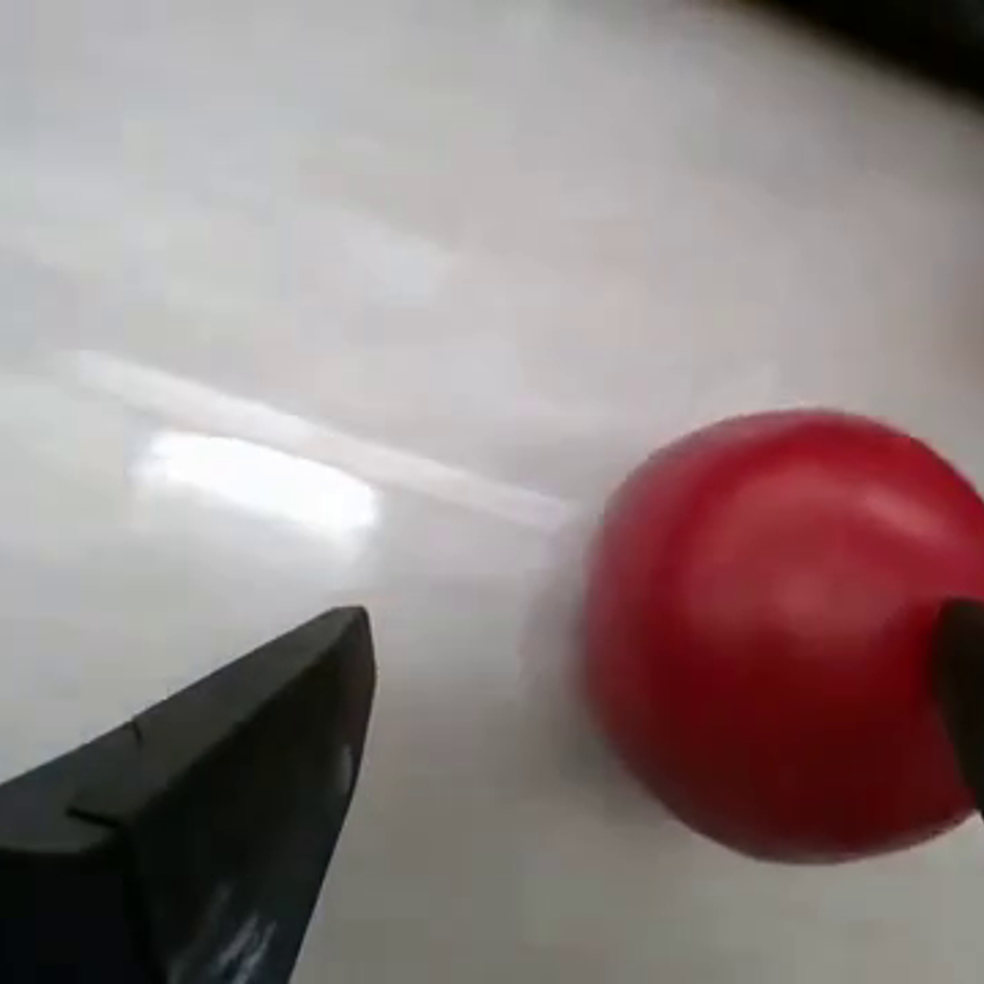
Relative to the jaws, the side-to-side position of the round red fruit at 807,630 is 1.9 cm to the right.
